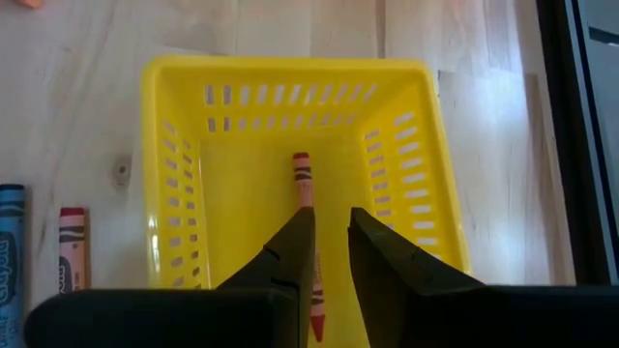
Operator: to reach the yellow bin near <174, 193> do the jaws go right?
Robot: no
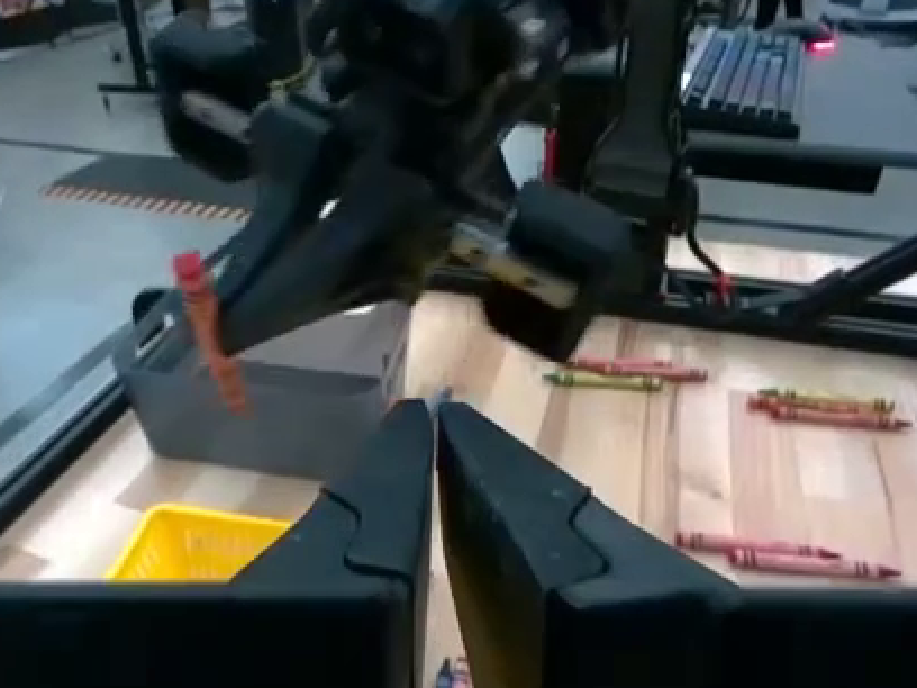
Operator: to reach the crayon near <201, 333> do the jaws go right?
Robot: no
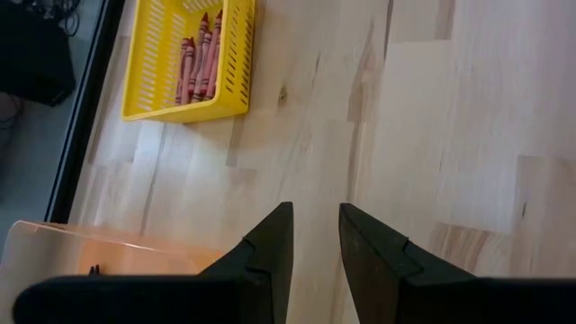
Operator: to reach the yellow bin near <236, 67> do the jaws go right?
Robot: no
